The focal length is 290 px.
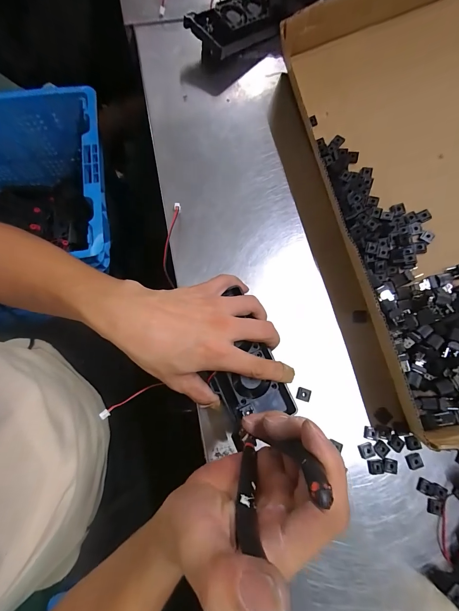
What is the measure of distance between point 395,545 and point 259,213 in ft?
1.25

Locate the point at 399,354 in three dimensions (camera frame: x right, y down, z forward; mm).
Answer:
(174, 50, 296)

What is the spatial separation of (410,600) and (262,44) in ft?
2.21

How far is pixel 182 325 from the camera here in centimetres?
23.6

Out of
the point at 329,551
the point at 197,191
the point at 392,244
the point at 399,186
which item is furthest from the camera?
the point at 399,186

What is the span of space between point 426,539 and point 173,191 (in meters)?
0.47

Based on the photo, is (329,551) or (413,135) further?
(413,135)

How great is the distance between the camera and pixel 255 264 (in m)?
0.35

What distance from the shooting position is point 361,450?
0.30 meters

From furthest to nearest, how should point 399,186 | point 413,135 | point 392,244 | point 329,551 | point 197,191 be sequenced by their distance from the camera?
point 399,186, point 413,135, point 197,191, point 392,244, point 329,551

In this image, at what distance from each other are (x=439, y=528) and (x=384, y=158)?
0.47 meters

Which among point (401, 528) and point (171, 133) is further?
point (171, 133)

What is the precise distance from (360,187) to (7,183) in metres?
1.01

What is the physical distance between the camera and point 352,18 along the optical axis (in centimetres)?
37.3

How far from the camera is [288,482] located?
183 mm

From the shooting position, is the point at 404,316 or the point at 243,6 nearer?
the point at 404,316

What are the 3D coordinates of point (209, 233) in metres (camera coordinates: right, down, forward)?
(-0.024, -0.090, 0.359)

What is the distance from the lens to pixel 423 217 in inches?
13.30

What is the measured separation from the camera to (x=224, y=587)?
0.11 metres

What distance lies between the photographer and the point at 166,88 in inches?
16.47

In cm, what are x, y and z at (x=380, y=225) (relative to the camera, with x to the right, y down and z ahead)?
(17.9, -9.5, 34.4)

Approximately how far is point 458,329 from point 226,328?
0.23 metres

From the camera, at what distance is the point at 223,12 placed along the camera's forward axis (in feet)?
1.30
